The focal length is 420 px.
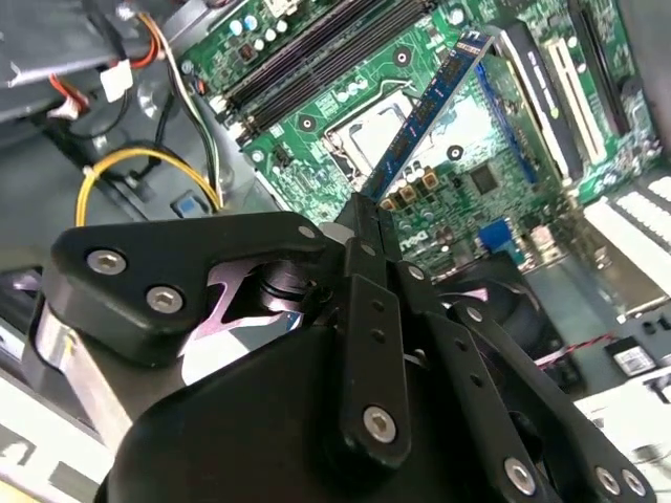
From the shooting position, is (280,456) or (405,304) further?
(405,304)

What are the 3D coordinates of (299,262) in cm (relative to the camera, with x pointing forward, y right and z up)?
(11.3, -0.9, -0.4)

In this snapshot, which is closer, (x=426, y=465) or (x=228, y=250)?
(x=426, y=465)

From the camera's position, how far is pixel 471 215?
1.044 ft

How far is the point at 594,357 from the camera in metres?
0.204

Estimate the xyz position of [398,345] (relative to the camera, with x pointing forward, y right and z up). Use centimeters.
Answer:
(8.5, 1.3, -2.0)

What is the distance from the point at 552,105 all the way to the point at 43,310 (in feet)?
0.743

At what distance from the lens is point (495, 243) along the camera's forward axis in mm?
321

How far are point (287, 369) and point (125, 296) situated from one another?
3.1cm

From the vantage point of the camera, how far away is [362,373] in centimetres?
7.2

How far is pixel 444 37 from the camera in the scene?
0.256m

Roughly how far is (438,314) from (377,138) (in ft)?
0.641

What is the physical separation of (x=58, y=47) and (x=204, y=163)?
14.4cm

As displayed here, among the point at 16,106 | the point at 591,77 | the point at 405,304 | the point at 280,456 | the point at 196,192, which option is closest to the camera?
the point at 280,456

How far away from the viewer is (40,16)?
0.587ft

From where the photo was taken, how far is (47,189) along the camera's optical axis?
0.282m

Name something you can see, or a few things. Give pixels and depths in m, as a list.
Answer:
- ram (425,116): 0.181 m

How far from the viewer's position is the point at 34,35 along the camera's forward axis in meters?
0.168
